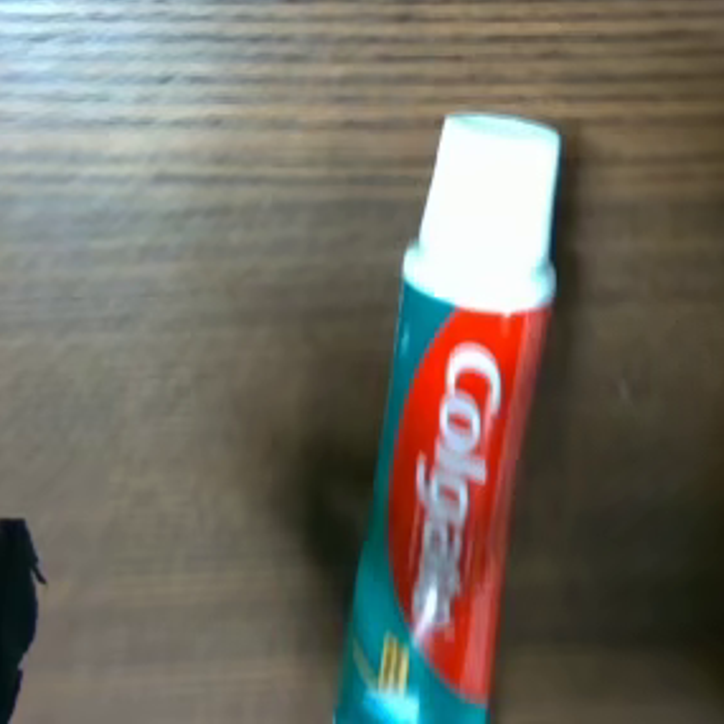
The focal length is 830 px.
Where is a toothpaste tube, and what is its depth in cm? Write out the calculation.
Pixel: (476, 295)
Opposite edges: (386, 414), (522, 435)
Size in the image = sqrt((522 - 386)^2 + (435 - 414)^2) = 138 px
Physical size ≈ 2.0 cm
Depth = focal length * physical size / size in the image = 830 * 2.0 / 138 = 12.0 cm
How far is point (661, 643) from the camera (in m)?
0.15
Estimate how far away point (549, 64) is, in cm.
12.3
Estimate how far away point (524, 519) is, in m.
0.14
